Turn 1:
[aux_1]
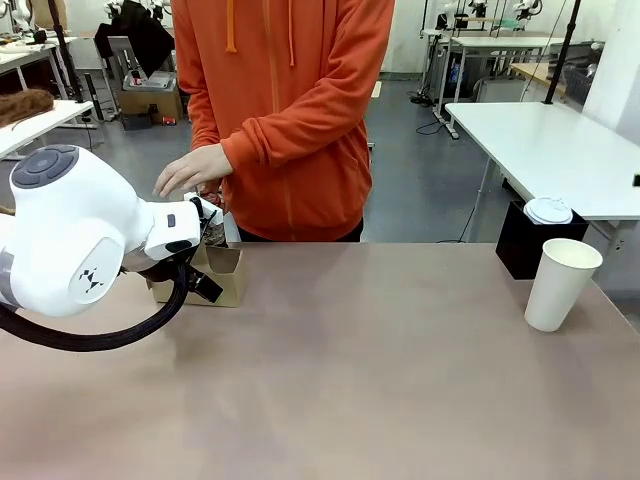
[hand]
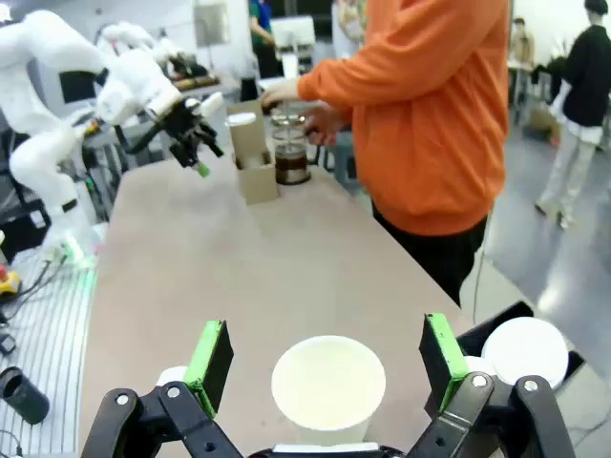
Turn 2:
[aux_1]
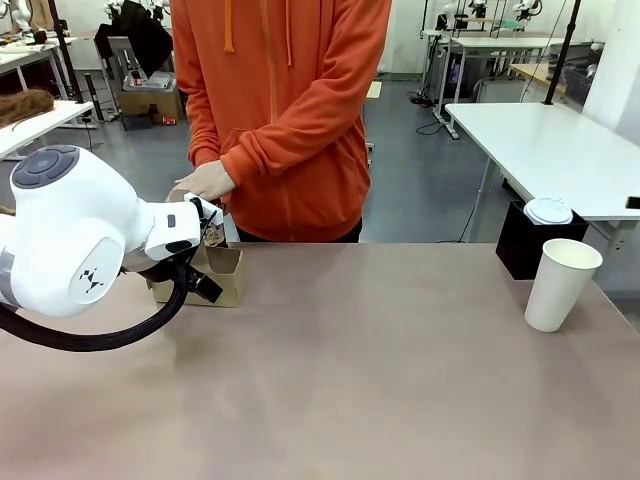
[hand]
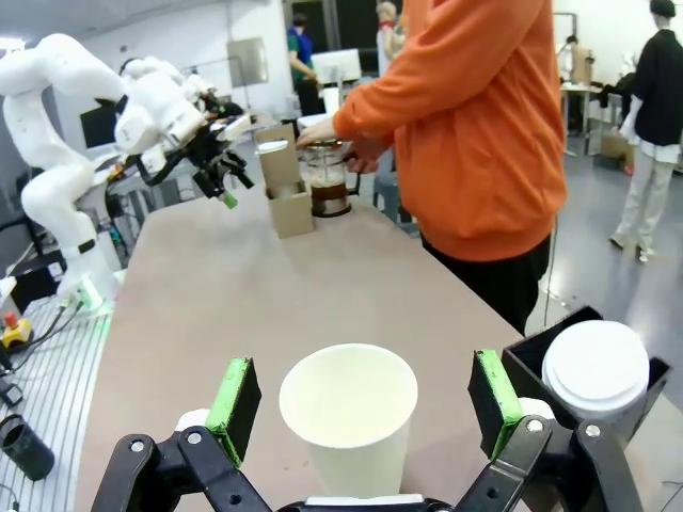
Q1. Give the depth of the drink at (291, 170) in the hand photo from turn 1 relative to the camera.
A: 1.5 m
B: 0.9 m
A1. B

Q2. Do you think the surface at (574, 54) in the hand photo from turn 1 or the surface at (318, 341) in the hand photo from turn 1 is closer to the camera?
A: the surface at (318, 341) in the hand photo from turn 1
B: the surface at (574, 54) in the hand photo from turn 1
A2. A

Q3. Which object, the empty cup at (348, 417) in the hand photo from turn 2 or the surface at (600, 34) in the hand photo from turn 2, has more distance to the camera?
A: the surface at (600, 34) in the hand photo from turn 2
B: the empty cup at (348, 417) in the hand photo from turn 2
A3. A

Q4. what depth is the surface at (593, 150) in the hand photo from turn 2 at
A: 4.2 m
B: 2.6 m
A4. A

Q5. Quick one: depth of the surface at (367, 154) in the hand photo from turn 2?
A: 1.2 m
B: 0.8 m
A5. B

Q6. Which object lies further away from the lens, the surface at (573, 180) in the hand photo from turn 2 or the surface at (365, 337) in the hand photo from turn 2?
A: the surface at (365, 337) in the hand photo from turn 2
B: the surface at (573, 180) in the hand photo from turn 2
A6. B

